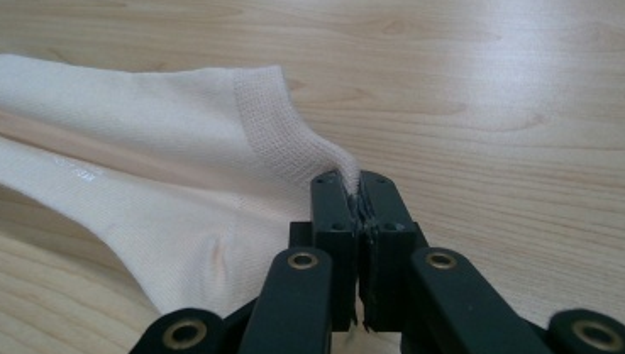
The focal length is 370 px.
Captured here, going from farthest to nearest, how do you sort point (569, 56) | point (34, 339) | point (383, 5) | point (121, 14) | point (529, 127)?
point (121, 14) > point (383, 5) > point (569, 56) > point (529, 127) > point (34, 339)

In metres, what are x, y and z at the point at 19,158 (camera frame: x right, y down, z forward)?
(-0.123, -0.008, 0.156)

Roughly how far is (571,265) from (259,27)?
20.9 cm

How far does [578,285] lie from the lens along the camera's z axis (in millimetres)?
120

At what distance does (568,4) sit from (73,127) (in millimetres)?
263

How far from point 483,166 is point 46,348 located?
182mm

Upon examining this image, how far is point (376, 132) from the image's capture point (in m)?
0.172

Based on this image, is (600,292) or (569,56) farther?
(569,56)

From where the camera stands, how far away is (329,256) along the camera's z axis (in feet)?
0.235

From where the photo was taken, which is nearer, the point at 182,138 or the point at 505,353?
the point at 505,353

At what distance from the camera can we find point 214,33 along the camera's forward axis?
240 mm

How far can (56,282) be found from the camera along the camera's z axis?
149 mm

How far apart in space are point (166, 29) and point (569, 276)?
26.3cm

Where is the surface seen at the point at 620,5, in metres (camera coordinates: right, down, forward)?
(0.171, -0.095, 0.201)

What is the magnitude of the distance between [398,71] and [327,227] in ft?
0.462

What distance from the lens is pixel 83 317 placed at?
0.139 m

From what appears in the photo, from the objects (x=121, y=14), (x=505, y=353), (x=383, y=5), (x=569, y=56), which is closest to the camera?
(x=505, y=353)

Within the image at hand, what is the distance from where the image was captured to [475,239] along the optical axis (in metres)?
0.135

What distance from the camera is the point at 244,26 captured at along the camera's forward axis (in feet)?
0.788

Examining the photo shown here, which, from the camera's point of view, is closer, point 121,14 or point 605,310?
point 605,310

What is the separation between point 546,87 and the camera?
0.174 meters

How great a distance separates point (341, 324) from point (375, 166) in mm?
91

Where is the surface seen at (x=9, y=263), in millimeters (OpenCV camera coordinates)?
(-129, 37, 158)
